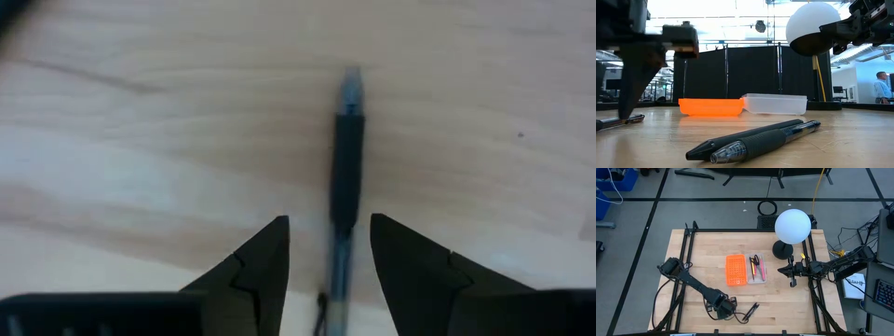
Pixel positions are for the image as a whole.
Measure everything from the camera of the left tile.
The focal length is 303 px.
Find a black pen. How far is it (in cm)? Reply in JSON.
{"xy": [346, 178], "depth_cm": 11.5}
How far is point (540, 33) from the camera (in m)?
0.10
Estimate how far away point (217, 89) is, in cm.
11.3
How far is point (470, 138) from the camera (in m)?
0.11
